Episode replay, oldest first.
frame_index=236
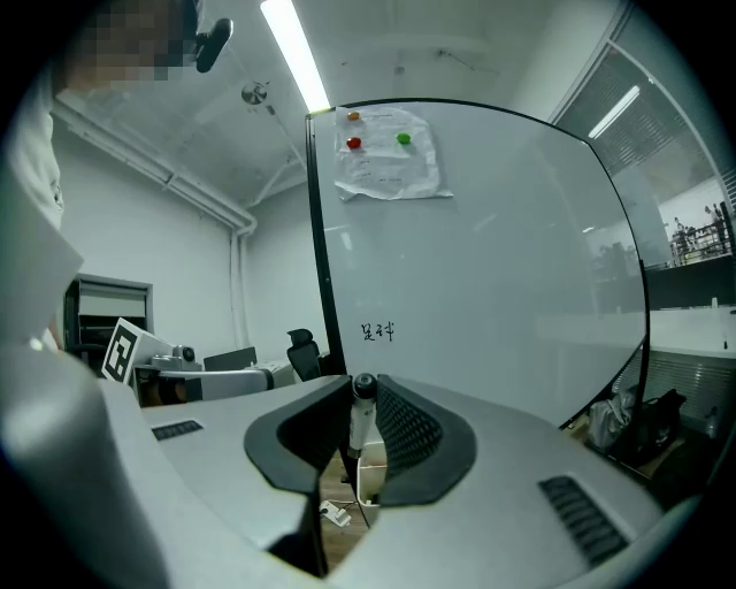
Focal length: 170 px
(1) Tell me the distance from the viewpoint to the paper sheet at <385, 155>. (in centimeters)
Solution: 28.6
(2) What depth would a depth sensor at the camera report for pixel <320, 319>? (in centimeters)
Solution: 219.0
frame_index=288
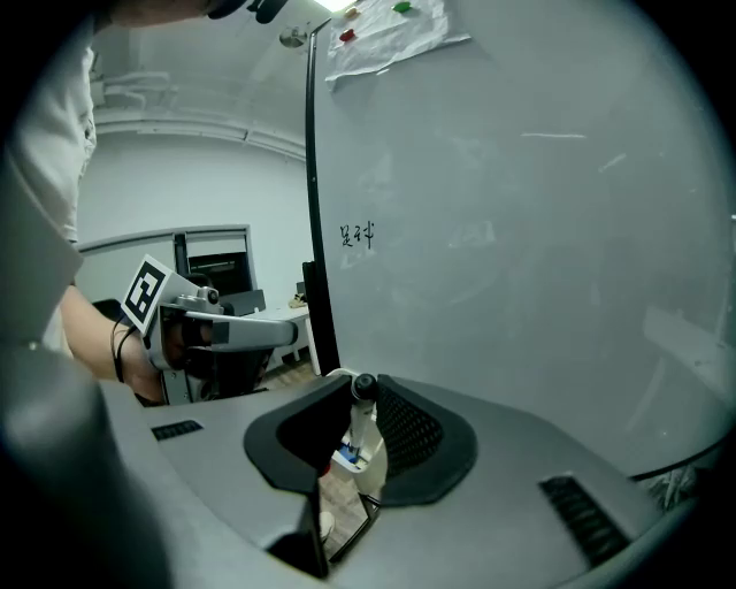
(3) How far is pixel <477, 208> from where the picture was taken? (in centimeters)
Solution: 11.9
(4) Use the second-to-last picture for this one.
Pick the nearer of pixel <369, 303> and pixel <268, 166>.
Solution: pixel <369, 303>
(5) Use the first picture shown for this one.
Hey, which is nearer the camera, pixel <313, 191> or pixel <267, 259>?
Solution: pixel <313, 191>
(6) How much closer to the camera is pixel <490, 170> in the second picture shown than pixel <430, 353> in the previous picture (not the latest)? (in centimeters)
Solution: 14.7
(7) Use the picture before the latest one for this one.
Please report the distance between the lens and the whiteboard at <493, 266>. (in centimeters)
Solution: 25.8
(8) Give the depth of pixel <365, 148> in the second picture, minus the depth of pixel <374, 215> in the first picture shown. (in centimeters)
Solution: -11.5
